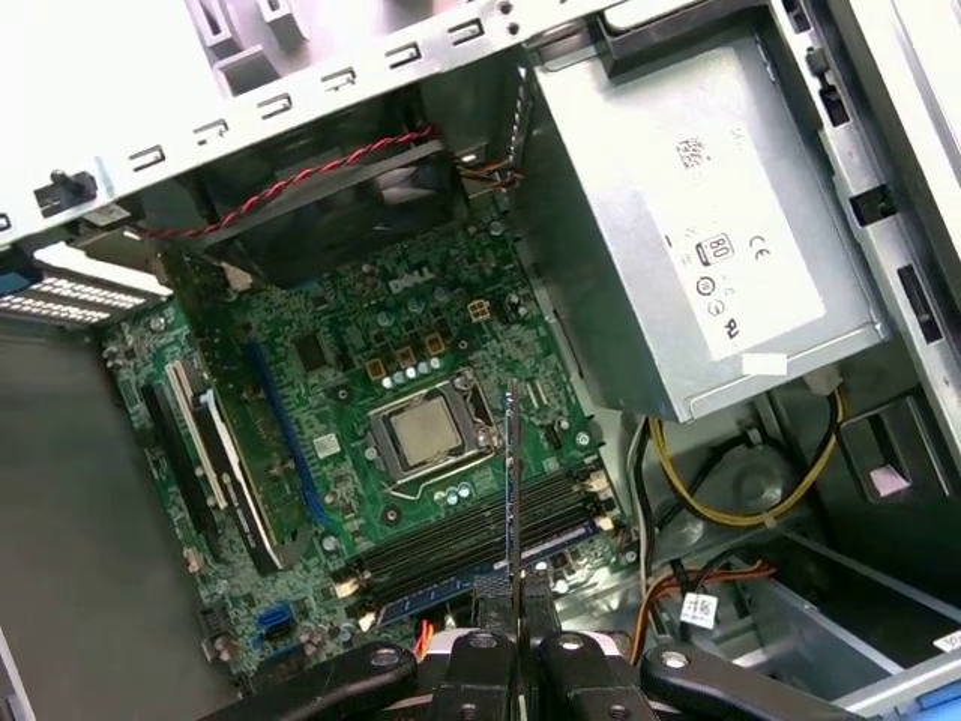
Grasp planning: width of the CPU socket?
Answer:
0.067 metres
